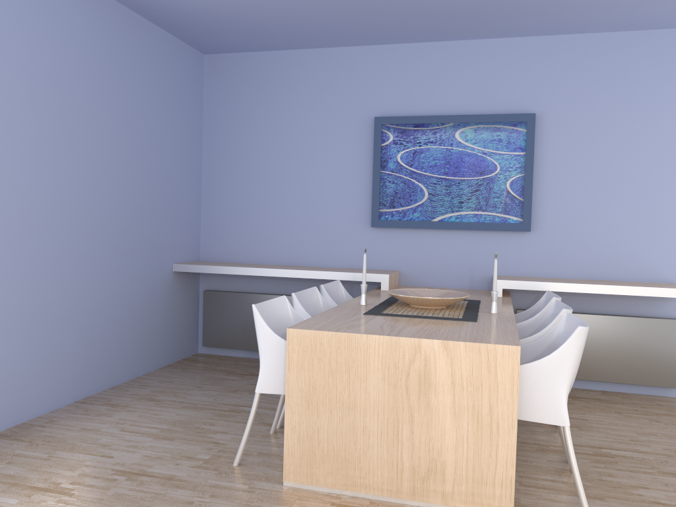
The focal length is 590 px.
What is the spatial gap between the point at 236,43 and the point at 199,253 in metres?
1.85

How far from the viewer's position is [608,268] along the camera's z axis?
4.42 m

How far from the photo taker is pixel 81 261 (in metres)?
3.80

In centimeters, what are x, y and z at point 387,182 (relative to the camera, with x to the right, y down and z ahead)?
(40, -58, 478)

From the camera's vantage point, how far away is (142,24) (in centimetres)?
434

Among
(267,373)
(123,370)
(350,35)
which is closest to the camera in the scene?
(267,373)

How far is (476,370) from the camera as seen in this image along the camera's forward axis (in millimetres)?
2411

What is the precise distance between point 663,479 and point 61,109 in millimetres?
3894

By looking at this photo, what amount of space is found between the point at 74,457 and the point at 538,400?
2227 mm

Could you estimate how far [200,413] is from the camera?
364cm

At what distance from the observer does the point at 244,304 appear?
16.8ft

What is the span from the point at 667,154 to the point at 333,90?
2.62m

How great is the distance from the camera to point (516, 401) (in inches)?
93.5

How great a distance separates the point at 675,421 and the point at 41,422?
12.8 ft

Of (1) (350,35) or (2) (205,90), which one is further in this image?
(2) (205,90)

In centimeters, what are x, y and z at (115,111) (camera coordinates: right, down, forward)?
(-155, -99, 407)

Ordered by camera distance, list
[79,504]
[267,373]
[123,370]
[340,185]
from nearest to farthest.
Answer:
[79,504], [267,373], [123,370], [340,185]

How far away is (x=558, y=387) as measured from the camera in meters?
2.48

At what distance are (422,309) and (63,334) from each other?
2233 millimetres

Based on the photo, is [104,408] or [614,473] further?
[104,408]

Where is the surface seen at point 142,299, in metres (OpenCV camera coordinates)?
(-1.50, 0.35, 4.47)

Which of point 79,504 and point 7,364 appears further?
point 7,364

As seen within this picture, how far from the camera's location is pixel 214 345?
17.1 ft
